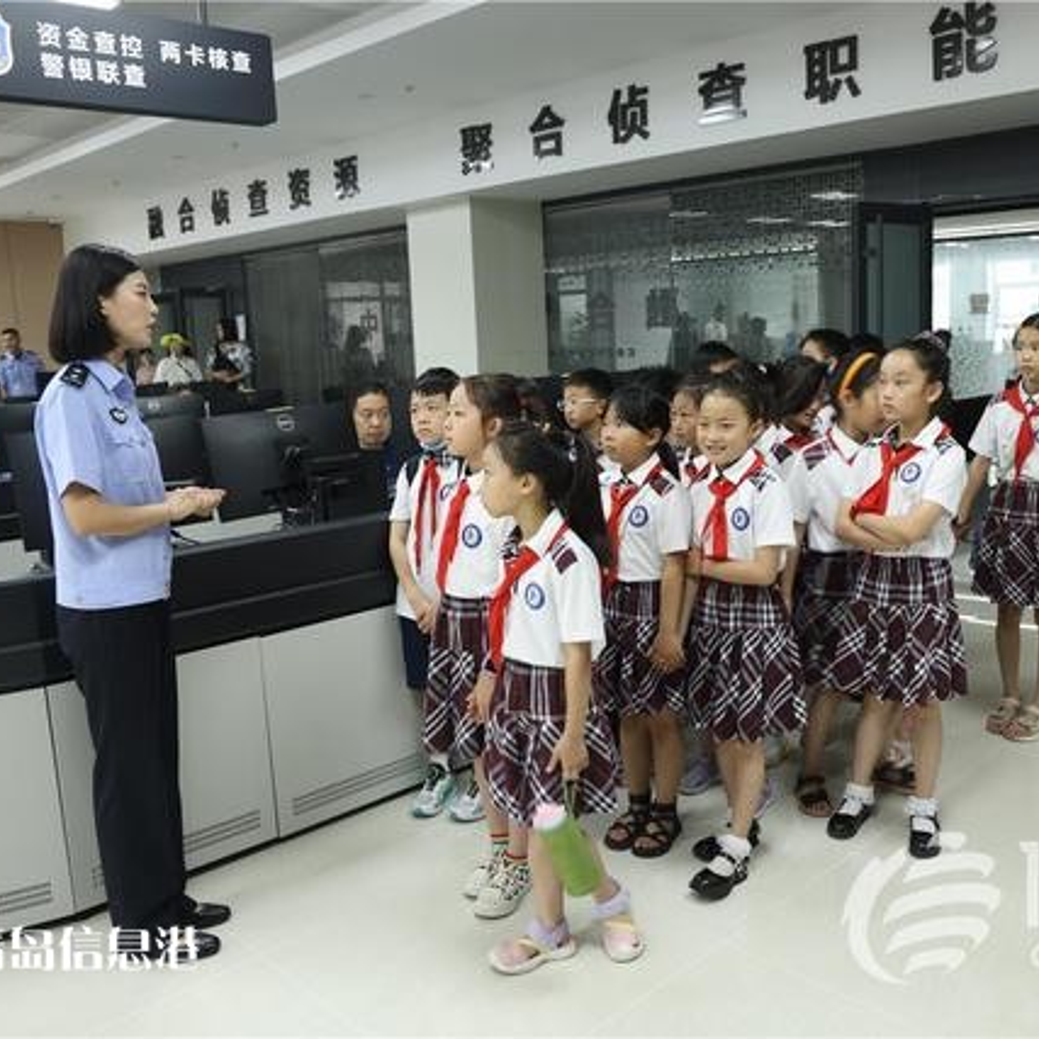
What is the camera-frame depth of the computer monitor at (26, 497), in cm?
269.1
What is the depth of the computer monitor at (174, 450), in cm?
295.3
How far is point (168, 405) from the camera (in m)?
4.322
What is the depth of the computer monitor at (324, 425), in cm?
325.0
